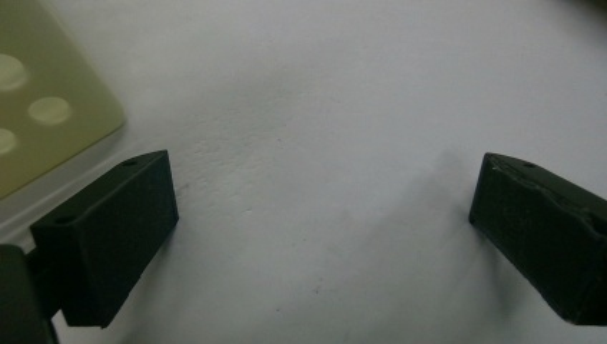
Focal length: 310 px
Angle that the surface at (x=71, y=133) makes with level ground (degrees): 87
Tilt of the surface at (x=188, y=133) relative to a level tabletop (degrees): 0
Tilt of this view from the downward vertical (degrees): 25
